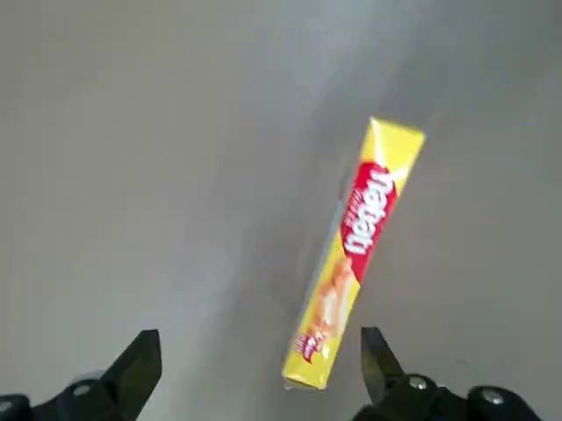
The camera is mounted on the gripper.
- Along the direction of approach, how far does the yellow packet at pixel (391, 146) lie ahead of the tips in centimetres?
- The yellow packet is 6.6 cm ahead.
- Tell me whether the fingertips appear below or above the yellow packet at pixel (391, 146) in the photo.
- The fingertips appear below the yellow packet at pixel (391, 146) in the photo.
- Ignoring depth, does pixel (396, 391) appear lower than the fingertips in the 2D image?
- Yes.
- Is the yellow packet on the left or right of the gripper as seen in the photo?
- From what I can see, right.
